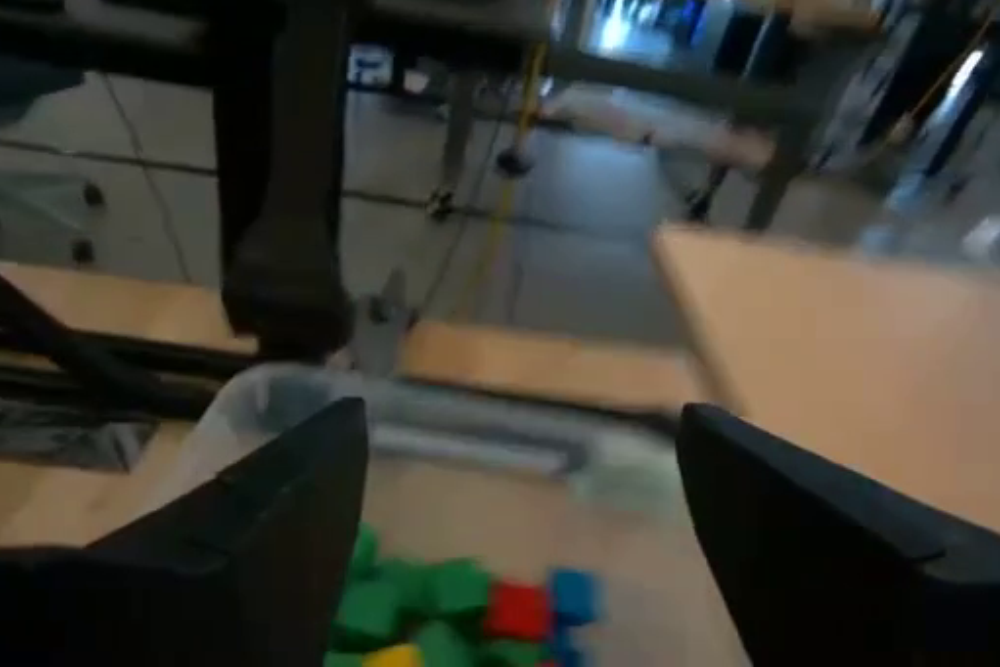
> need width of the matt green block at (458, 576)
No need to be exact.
3 cm
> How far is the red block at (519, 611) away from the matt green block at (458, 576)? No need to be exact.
4 cm
